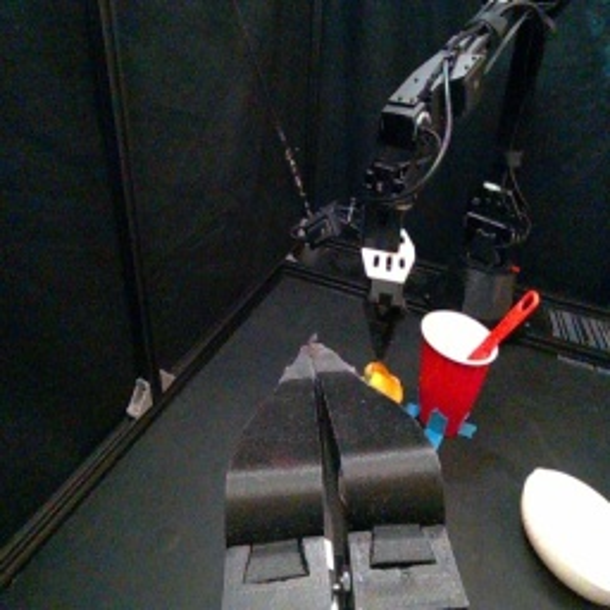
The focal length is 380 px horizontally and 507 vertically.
foreground pick, the surface at 380,65 vs the surface at 372,518: The surface at 372,518
sensor-to-surface at 372,20 distance: 35.1in
the surface at 303,508 camera distance: 2.8in
the surface at 356,480 depth (from camera): 2.8in
lens-to-surface at 391,477 distance: 2.8in
camera range to the surface at 394,72: 35.8in
distance between the surface at 391,477 and the surface at 394,72: 38.3in
